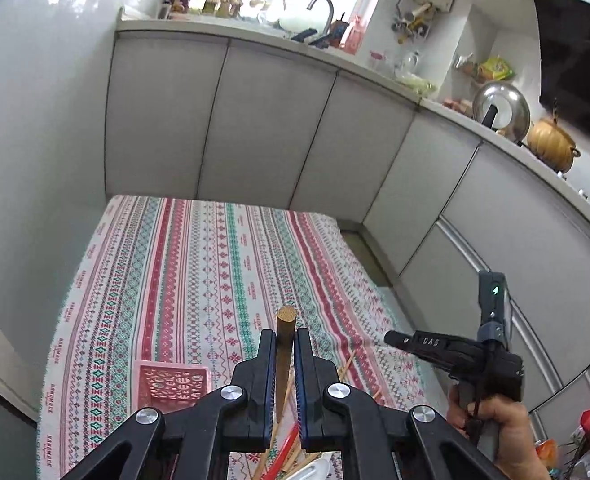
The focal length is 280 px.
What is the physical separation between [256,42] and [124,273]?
32.63 inches

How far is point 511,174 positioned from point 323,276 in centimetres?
67.8

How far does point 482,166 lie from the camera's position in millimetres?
750

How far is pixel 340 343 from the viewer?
1.427 ft

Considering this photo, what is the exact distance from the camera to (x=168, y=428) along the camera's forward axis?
60mm

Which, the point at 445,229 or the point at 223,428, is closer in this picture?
the point at 223,428

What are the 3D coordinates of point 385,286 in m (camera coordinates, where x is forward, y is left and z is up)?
(1.180, -0.409, -0.200)

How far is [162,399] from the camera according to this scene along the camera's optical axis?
27.0 cm

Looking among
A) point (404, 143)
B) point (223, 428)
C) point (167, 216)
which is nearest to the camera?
point (223, 428)

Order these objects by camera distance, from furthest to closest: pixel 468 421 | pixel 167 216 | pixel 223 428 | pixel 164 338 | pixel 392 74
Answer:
pixel 392 74
pixel 167 216
pixel 164 338
pixel 468 421
pixel 223 428

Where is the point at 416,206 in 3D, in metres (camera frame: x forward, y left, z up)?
(1.050, -0.496, 0.147)

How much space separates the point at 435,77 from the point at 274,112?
1041 mm

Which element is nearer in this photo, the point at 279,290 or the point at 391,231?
the point at 279,290

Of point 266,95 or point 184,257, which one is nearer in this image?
point 184,257

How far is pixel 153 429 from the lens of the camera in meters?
0.054

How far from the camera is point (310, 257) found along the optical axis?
2.011 feet

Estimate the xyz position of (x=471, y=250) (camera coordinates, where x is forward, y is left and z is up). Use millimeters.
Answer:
(780, -585, -19)

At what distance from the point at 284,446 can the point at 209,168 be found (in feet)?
3.205

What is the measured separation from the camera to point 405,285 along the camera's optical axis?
107.2cm

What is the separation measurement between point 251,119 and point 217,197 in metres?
0.357

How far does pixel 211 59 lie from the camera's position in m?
0.762

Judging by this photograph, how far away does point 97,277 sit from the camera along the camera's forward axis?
383 mm

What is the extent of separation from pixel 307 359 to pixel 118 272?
444 mm
